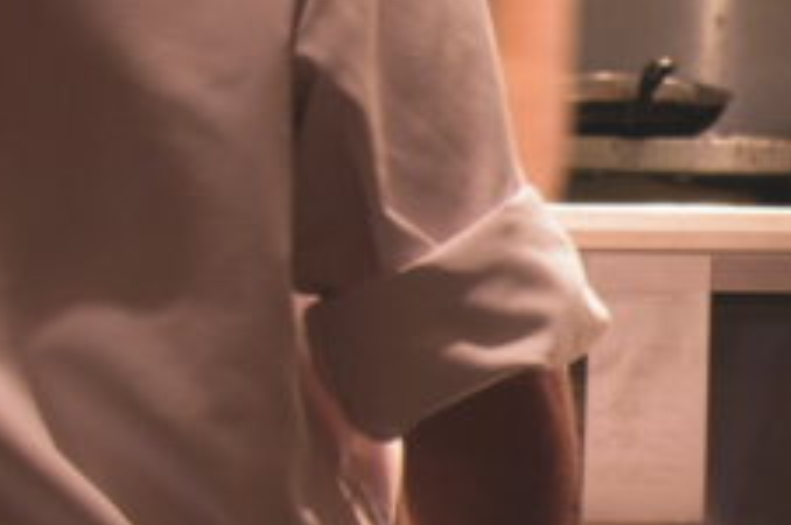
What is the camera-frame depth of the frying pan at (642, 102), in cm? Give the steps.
Opposite edges: (575, 97), (730, 97)
Real size across the line of sight ≈ 25.4 cm
Size in pixels = 730 − 575 = 155 px
Focal length ≈ 2080 px
Distance = focal length × real size ÷ size in pixels = 2080 × 25.4 ÷ 155 = 340.9 cm
